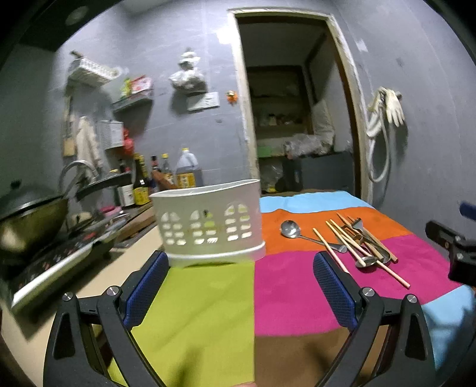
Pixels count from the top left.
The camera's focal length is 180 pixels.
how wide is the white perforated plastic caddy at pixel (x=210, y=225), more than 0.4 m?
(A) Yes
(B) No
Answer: B
